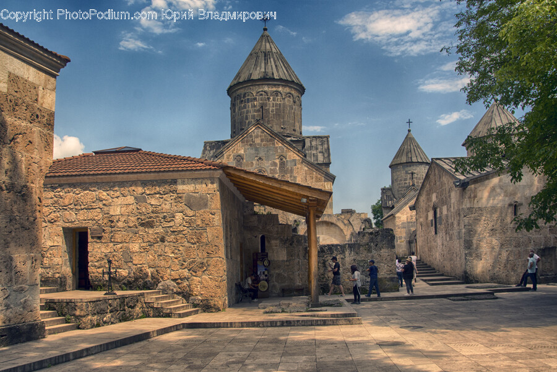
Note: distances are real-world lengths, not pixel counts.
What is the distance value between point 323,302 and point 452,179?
427 inches

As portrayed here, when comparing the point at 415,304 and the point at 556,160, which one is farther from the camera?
the point at 415,304

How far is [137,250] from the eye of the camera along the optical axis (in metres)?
12.0

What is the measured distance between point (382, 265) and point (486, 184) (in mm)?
6054

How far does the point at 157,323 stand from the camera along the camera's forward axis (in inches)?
396

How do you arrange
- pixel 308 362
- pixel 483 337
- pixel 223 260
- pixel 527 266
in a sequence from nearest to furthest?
pixel 308 362 < pixel 483 337 < pixel 223 260 < pixel 527 266

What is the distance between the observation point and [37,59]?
8.84 m

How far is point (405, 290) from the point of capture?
59.2 feet

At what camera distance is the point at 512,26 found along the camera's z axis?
925 centimetres

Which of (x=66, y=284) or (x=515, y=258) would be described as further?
(x=515, y=258)

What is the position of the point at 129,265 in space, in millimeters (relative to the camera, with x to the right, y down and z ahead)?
(-3685, 1954, 11945)

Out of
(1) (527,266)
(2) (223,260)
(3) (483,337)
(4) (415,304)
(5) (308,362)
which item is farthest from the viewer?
(1) (527,266)

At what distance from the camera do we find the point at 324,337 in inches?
344

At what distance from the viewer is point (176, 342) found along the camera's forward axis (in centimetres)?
852

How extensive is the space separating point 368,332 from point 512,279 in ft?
41.6

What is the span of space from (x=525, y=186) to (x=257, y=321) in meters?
14.6

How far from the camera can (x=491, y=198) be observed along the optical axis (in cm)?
1970

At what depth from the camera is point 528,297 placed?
14758 millimetres

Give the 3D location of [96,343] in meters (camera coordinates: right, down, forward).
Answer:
(-2.90, 2.52, 7.71)

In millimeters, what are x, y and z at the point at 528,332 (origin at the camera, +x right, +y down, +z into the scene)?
(4485, 2629, 8664)

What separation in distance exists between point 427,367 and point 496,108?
32112 millimetres

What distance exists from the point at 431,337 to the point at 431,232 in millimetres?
16438

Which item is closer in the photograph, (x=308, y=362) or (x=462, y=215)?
(x=308, y=362)
